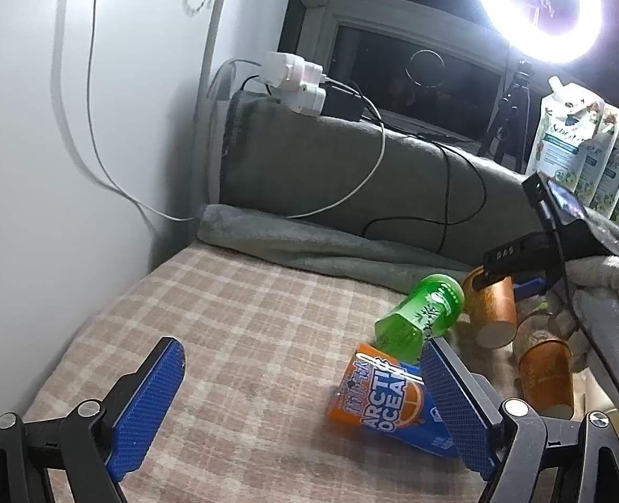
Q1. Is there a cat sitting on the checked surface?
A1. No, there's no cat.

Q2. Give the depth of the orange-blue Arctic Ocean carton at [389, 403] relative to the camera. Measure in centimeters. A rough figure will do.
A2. 21 cm

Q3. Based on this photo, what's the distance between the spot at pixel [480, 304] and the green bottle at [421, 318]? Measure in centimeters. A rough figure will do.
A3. 9 cm

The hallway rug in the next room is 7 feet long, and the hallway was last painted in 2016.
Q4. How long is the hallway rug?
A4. 7 feet

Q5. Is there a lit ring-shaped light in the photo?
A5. Yes, a bright ring light is on at the top right.

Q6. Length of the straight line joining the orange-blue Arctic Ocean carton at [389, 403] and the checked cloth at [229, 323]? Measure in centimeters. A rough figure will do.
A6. 18 cm

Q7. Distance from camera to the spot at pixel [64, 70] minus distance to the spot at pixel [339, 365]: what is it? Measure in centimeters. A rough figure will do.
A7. -11 cm

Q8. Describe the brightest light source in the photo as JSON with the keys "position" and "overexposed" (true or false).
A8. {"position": "top right", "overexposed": true}

